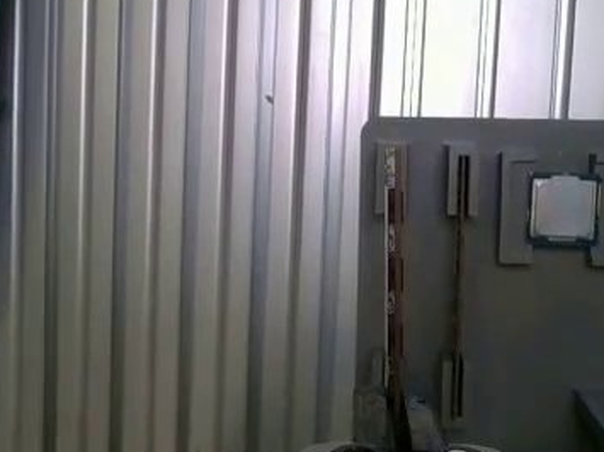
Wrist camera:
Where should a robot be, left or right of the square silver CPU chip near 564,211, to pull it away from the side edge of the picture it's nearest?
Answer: left
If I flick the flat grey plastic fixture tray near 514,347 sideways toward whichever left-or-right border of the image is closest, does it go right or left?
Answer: right
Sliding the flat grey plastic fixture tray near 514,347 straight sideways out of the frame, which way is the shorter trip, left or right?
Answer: right
